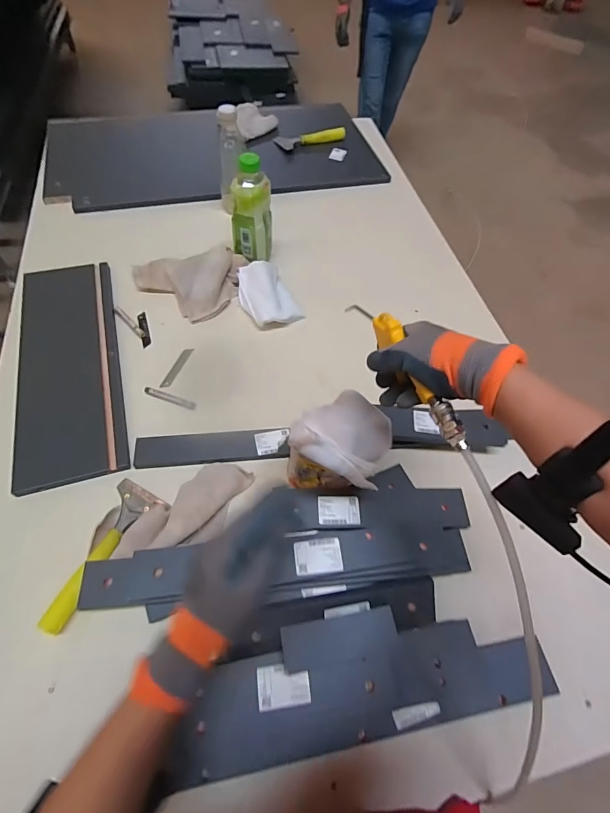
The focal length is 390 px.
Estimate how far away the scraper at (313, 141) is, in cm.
117.5
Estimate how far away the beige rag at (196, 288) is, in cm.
84.8
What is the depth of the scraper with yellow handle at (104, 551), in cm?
55.4
